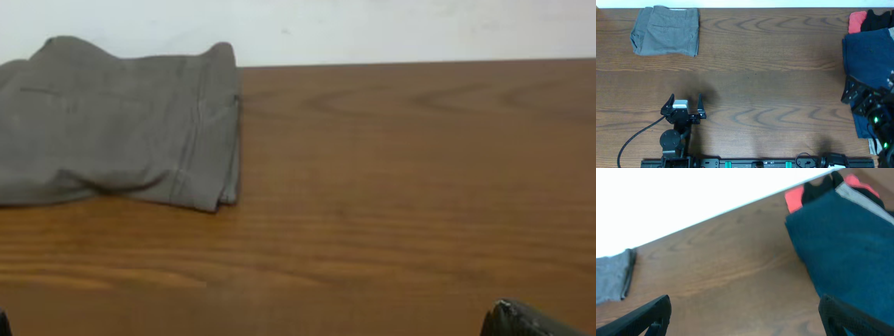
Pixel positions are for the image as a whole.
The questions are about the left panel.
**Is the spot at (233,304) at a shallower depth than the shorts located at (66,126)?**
yes

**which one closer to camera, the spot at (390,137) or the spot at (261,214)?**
the spot at (261,214)

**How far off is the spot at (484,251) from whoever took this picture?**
355 mm

